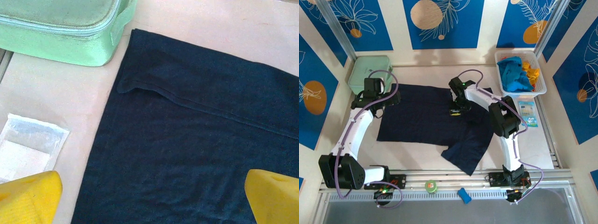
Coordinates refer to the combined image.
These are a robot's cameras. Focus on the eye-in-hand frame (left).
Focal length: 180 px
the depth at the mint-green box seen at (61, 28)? 9.4 in
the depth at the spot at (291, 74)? 13.4 in
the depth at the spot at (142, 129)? 11.7 in
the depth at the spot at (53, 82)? 12.2 in
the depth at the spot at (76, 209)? 10.2 in
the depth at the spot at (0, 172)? 10.4 in
